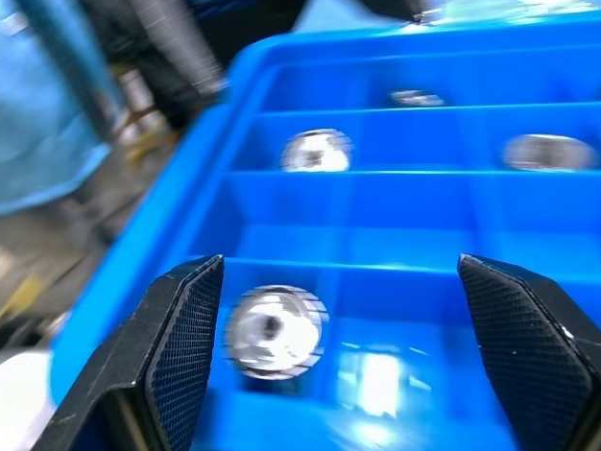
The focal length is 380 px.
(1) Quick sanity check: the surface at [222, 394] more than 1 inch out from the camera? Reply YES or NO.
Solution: YES
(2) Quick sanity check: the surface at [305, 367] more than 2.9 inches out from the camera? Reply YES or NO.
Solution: YES
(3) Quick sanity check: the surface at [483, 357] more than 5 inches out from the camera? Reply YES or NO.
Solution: NO
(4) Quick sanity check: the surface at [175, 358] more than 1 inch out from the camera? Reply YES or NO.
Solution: YES
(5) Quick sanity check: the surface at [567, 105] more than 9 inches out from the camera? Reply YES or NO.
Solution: NO
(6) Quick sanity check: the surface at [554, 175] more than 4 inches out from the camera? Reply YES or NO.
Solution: YES
